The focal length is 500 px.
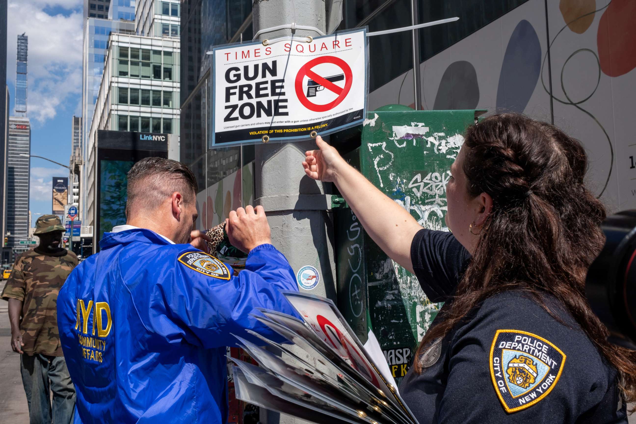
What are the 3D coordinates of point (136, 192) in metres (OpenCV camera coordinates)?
(-0.77, -0.08, 2.13)

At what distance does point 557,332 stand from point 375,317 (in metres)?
1.43

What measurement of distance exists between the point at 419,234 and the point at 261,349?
93 centimetres

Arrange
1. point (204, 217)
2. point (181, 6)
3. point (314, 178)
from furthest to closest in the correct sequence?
1. point (181, 6)
2. point (204, 217)
3. point (314, 178)

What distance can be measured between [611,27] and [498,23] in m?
1.40

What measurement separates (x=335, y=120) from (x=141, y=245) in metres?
1.08

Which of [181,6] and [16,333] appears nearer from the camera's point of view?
[16,333]

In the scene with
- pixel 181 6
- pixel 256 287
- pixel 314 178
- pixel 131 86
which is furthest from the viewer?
pixel 131 86

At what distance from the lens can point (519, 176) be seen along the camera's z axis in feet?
3.75

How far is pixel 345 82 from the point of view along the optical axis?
8.10 ft

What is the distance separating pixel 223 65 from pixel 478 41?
4564 millimetres

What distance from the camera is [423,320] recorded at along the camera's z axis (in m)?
2.41

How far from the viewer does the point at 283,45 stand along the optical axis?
8.06 ft

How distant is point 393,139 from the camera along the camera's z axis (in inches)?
96.0

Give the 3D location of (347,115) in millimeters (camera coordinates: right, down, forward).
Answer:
(143, -463, 2400)

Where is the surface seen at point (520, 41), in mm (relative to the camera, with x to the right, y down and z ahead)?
(2284, -1917, 5652)

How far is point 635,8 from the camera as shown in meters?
4.52

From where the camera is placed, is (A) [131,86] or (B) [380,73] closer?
(B) [380,73]

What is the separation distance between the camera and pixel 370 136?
94.6 inches

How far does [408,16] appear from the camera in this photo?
732 cm

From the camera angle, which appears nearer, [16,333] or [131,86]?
[16,333]

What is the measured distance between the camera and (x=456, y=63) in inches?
254

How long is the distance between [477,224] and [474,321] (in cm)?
32
